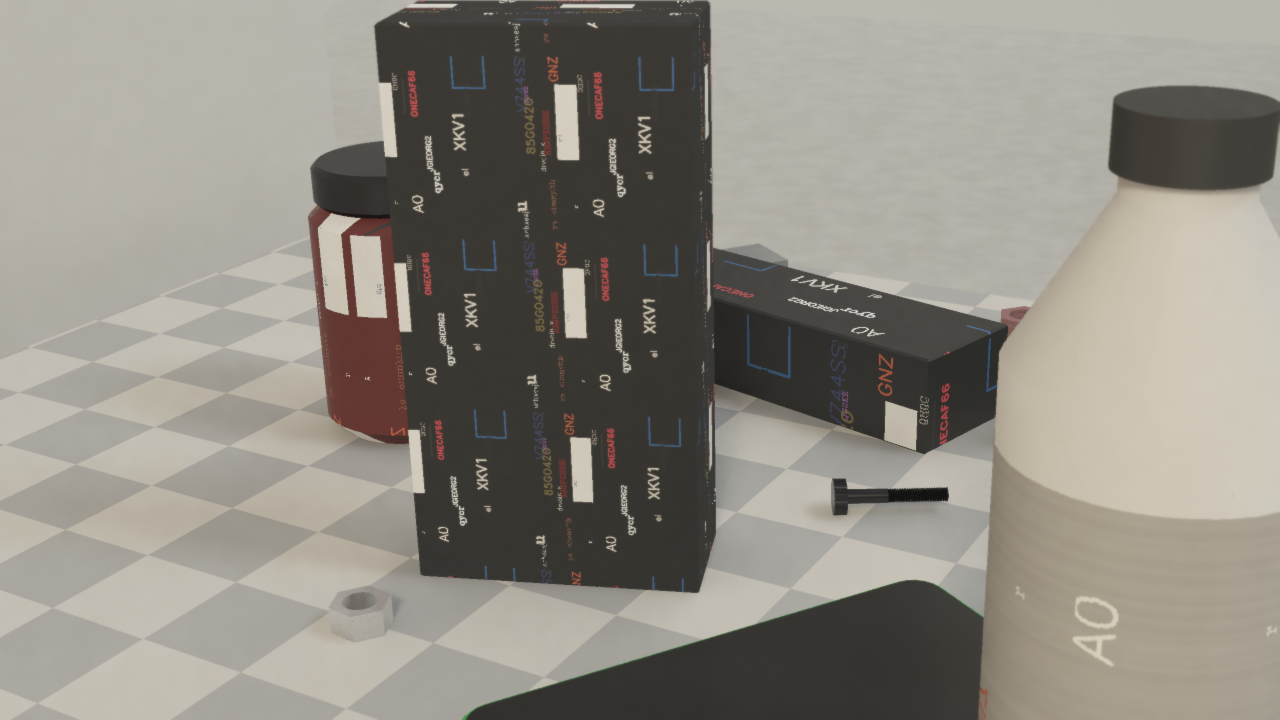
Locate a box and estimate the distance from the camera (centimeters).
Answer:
[555,286], 46.1 centimeters

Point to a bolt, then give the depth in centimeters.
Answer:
[880, 495], 53.2 centimeters

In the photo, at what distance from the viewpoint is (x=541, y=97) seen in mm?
442

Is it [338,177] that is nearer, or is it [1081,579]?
[1081,579]

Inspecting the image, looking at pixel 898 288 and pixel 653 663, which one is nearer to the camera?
pixel 653 663

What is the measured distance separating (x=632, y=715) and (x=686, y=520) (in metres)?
0.080

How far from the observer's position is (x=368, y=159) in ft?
1.915

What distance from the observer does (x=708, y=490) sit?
1.642 feet

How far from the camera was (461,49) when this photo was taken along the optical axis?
1.446 feet

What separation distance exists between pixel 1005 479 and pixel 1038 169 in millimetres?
3255

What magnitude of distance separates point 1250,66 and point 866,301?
4165mm

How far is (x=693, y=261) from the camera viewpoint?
45.1 cm

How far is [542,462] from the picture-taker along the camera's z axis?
482 millimetres

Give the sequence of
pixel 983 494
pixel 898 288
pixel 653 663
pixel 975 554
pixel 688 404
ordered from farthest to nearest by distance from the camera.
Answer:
pixel 898 288 > pixel 983 494 > pixel 975 554 > pixel 688 404 > pixel 653 663

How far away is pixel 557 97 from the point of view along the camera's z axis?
0.441m

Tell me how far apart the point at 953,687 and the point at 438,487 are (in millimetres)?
164

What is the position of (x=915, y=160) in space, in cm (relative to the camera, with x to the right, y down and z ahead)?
(60.0, -43.5, 355.8)

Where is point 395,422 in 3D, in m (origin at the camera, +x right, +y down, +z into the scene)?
(-0.088, 0.023, 0.589)

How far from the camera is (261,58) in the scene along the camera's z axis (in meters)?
0.863
